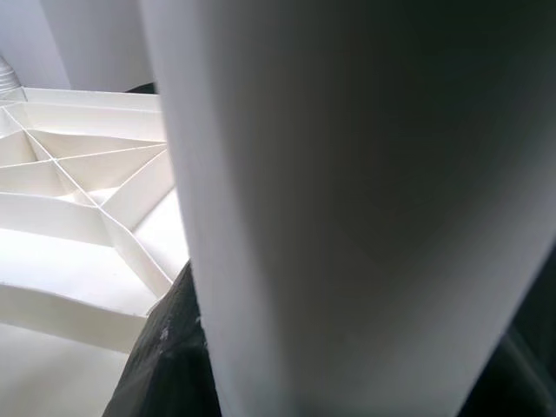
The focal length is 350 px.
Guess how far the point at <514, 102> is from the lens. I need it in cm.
~4.6 centimeters.
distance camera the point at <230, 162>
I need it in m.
~0.050 meters.
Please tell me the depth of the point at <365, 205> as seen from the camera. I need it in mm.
~48 millimeters.
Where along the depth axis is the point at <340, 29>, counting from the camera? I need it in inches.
~1.6 inches.
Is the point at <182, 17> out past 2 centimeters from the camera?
Yes.
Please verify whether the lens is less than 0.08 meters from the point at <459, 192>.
Yes.
